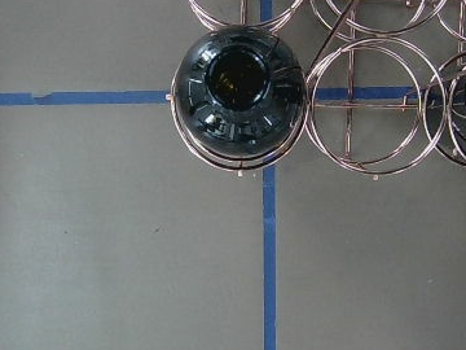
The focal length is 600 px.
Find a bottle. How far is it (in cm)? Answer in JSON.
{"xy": [240, 101], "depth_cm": 23.1}
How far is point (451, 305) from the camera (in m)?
0.504
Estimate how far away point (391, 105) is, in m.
0.481
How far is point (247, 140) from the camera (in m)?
0.324
